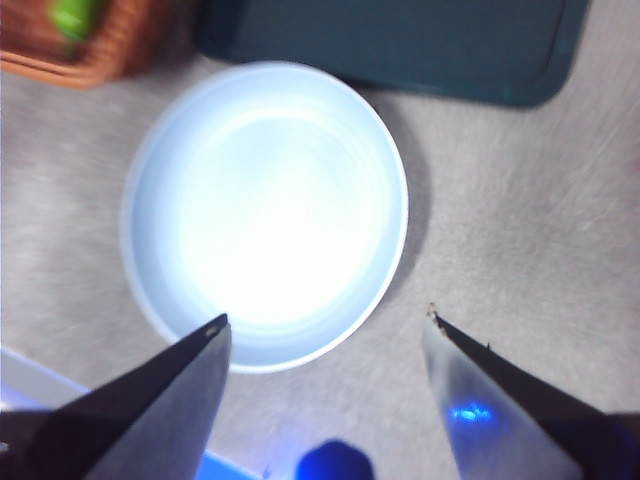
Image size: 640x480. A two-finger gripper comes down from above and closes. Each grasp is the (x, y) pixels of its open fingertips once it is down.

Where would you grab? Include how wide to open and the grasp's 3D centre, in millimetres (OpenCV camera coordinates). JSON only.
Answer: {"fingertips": [[297, 116], [313, 63]], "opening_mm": 37, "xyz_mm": [-16, -101, 307]}

